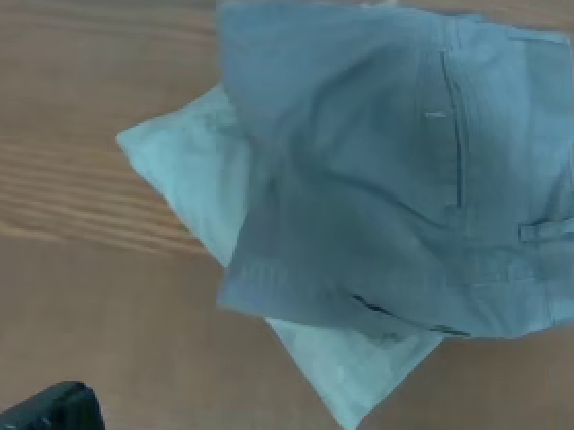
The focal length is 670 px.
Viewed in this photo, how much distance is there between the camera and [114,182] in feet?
1.854

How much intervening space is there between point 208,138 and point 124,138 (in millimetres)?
72

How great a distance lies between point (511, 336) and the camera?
1.424ft

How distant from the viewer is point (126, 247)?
21.25 inches

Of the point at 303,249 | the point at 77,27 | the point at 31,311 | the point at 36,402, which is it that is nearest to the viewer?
the point at 36,402

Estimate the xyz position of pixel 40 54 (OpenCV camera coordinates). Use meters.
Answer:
(-0.209, -0.141, 0.624)

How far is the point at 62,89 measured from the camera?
60.7 centimetres

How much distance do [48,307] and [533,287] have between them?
13.60 inches

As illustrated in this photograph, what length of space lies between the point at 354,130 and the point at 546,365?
224mm

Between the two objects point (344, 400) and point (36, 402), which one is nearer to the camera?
point (36, 402)

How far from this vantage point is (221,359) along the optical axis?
1.633 ft

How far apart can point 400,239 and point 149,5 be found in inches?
14.27

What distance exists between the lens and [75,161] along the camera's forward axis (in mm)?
576

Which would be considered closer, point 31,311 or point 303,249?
point 303,249

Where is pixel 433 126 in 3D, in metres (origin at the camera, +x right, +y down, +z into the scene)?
(0.099, -0.060, 0.440)

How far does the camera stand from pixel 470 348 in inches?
18.98

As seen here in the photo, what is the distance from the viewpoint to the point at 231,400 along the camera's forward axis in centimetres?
48.5

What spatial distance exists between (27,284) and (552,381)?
0.389 metres

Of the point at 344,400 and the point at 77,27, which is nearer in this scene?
the point at 344,400

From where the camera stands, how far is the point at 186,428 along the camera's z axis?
48.0 centimetres

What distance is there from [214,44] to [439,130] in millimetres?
260

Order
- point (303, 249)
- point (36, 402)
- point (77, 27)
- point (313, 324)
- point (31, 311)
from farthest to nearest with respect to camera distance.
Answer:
point (77, 27) > point (31, 311) > point (313, 324) > point (303, 249) > point (36, 402)

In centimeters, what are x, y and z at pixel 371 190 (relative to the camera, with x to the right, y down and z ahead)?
(5.4, -1.6, 42.1)
